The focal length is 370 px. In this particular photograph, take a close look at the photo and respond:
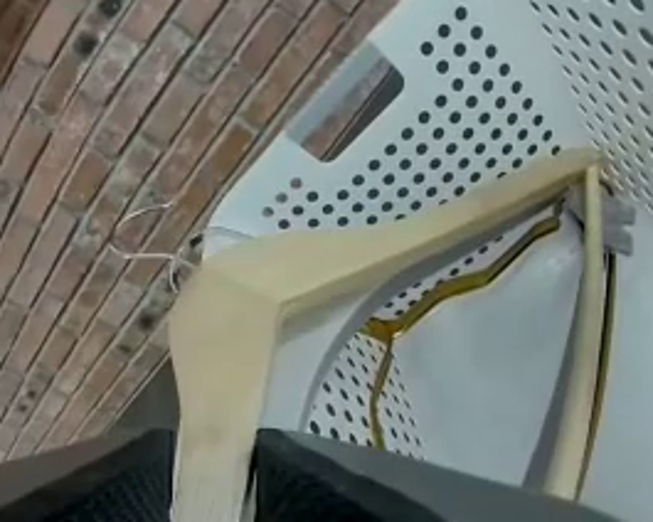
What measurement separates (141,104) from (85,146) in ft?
0.39

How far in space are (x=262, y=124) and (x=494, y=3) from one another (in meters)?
0.46

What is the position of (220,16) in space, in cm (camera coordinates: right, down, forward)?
(-14.6, -38.7, 50.1)

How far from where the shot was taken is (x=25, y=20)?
380mm

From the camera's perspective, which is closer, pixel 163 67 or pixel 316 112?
pixel 316 112

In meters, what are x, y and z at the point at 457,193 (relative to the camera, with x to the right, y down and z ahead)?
(0.099, -0.050, 0.285)

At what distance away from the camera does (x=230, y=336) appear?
5.15 inches

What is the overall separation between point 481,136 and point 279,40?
43.7 cm

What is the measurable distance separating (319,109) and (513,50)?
0.13 m

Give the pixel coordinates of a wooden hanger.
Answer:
[218,336]

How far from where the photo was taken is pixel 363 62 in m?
0.22

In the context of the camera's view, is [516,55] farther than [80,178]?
No

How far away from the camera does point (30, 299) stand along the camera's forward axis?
1.862ft

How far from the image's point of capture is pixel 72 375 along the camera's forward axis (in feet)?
2.21

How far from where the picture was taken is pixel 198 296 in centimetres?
13.8

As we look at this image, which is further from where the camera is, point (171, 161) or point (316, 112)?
point (171, 161)

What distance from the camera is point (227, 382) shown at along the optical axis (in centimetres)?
12.1

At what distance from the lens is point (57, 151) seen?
0.48 metres
